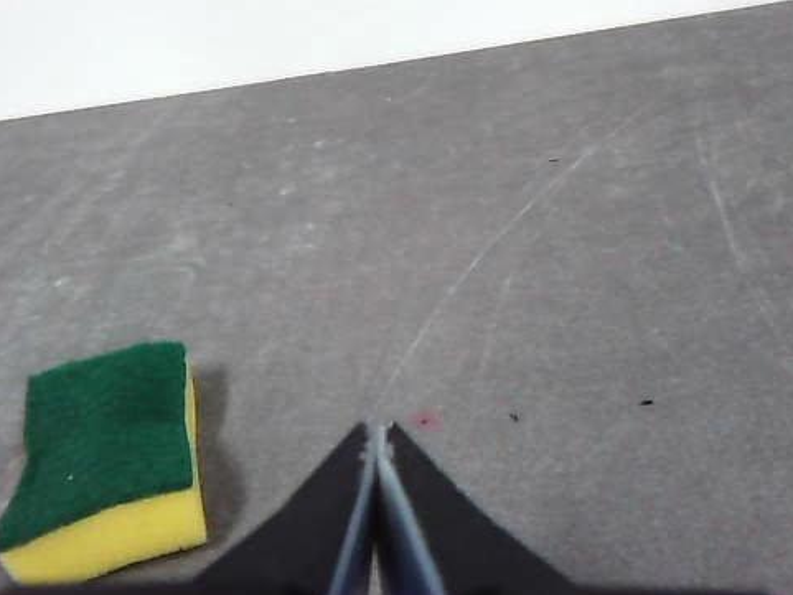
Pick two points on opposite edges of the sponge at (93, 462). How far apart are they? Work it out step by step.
True size ≈ 6.7 cm
Opposite edges: (23, 469), (194, 454)
Size in the image = √((194 - 23)² + (469 - 454)²) = 172 px
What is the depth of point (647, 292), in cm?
36.1
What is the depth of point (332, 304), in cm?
39.7
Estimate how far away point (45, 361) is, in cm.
39.3
